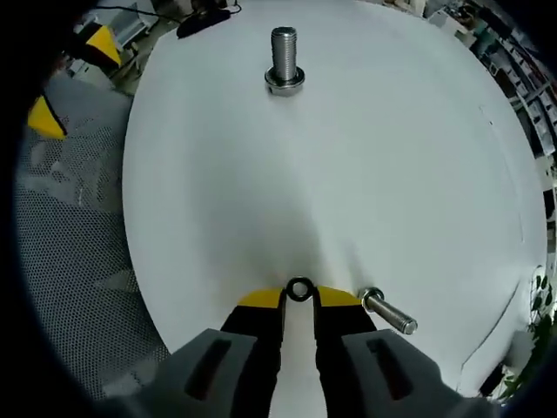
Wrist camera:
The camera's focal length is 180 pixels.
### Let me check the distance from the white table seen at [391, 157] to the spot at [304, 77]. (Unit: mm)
108

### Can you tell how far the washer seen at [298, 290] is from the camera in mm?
124

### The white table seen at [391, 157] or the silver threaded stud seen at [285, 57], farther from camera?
white table

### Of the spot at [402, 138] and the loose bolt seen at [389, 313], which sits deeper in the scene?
spot at [402, 138]

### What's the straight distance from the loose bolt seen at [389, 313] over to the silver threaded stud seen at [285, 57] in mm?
192

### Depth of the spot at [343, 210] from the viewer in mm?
136

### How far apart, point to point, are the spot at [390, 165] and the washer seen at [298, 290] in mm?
130

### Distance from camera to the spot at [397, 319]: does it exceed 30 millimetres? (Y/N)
Y

